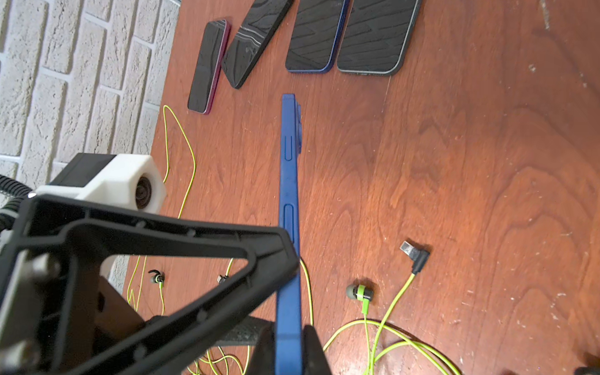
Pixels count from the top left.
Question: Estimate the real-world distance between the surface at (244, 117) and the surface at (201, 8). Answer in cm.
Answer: 26.4

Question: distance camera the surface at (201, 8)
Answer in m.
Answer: 0.512

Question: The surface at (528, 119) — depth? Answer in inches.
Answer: 7.8

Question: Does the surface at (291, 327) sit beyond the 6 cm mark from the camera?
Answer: Yes.

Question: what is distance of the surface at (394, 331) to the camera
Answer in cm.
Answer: 23.5

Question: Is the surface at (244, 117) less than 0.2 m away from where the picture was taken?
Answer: No.

